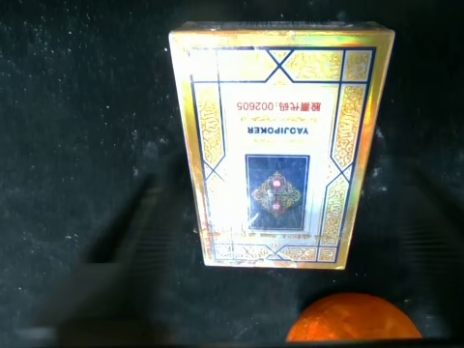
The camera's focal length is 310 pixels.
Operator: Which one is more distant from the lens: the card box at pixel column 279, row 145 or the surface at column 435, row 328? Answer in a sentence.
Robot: Looking at the card box at pixel column 279, row 145 and the surface at column 435, row 328, the one further back is the surface at column 435, row 328.
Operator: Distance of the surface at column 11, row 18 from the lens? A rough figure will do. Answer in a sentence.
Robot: The surface at column 11, row 18 lies at roughly 0.10 m from the camera.
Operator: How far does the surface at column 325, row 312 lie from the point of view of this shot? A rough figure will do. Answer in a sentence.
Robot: The camera is separated from the surface at column 325, row 312 by 0.14 m.
